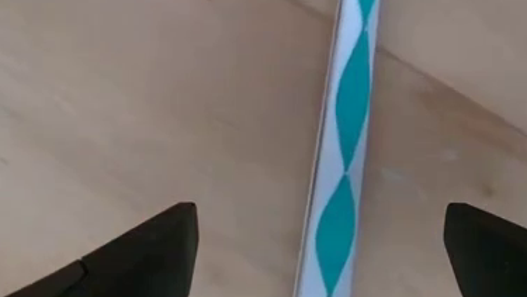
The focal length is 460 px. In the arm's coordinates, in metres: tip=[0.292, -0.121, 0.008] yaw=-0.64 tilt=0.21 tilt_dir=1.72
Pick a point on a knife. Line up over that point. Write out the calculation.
Knife: pixel (342, 137)
Spot straight below the gripper: (327, 218)
Offset right in the image ≈ 0.004 m
Offset up in the image ≈ 0.020 m
Image right, in the arm's axes = (cos(yaw), sin(yaw)) = (cos(-0.64), sin(-0.64)) = (0.802, -0.597)
Image up, in the arm's axes = (-sin(yaw), cos(yaw)) = (0.597, 0.802)
Move = offset right * image right + offset up * image up = 0.004 * (0.802, -0.597) + 0.020 * (0.597, 0.802) = (0.015, 0.014) m
Goal = tip + move = (0.292, -0.121) + (0.015, 0.014) = (0.307, -0.107) m
Length of the move = sqrt(0.015^2 + 0.014^2) = 0.021 m
Lined up already (within 0.02 m)? 0.021 >= 0.02, so no
